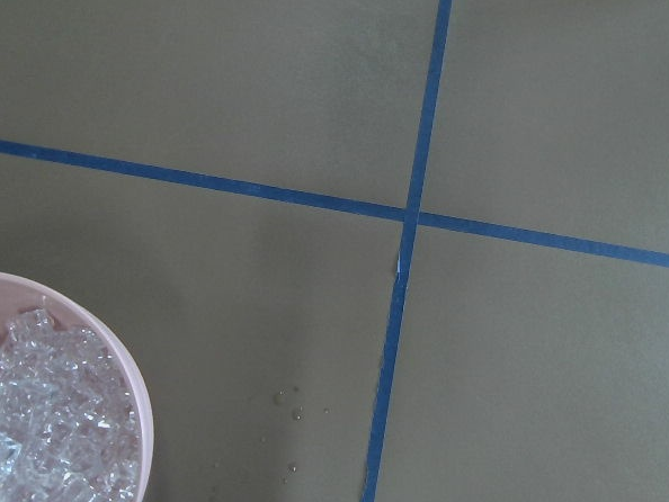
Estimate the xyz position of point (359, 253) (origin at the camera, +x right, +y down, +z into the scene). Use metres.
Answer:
(0.019, 0.002, 0.391)

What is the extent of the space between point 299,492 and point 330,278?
0.15 metres

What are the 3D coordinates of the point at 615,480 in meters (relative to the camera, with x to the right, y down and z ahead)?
(0.202, 0.165, 0.371)

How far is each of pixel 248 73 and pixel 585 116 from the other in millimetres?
268

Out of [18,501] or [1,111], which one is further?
[1,111]

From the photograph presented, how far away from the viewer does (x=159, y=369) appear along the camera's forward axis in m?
0.38

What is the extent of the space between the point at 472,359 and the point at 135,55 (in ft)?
1.15

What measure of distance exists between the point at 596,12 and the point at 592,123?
9.5 centimetres

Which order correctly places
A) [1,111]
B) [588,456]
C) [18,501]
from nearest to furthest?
[18,501]
[588,456]
[1,111]

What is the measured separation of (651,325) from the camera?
1.269 feet

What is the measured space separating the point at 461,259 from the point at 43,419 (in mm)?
300

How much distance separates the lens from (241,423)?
0.37m

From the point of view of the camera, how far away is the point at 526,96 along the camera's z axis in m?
0.41

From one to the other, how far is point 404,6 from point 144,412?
1.168ft

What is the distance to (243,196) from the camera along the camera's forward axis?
39.7 centimetres

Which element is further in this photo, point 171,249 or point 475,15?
point 475,15

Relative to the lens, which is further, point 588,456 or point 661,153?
point 661,153

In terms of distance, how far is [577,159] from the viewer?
1.324 feet

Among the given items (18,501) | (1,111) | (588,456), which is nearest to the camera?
(18,501)

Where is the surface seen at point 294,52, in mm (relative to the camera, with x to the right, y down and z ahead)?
(-32, -158, 413)

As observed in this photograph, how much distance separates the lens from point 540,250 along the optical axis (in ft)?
1.29

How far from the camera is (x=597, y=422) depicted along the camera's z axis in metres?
0.38

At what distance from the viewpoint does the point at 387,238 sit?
1.290 feet
